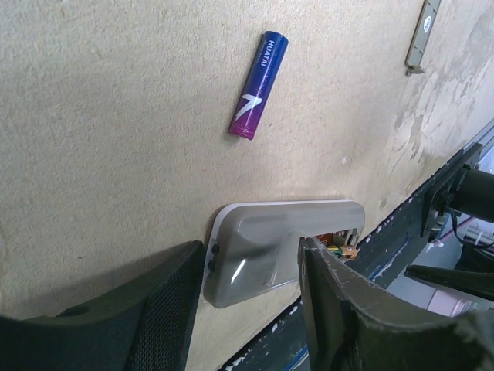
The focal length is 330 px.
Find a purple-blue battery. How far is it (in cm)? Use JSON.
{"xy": [271, 52], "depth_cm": 13.0}
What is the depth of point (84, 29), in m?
0.09
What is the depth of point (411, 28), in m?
0.23
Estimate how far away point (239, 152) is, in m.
0.15
